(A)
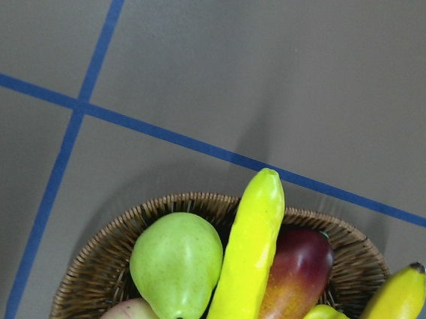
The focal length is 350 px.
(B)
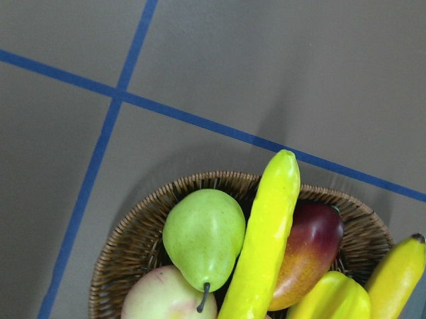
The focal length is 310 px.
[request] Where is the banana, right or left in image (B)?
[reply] Right
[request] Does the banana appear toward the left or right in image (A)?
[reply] Right
